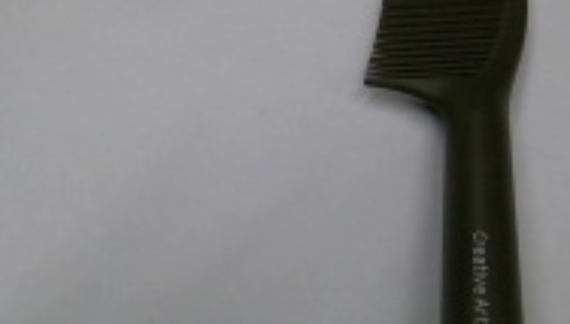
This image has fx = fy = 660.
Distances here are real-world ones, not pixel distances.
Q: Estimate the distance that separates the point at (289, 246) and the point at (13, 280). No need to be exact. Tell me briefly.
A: ~8 cm
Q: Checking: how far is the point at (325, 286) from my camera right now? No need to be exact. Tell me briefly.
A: Roughly 18 cm.
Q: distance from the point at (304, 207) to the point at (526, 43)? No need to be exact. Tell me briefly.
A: Straight line: 11 cm.
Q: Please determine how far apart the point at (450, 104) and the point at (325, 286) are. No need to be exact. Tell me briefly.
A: It's about 7 cm.
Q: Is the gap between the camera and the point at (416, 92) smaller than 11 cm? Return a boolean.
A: False
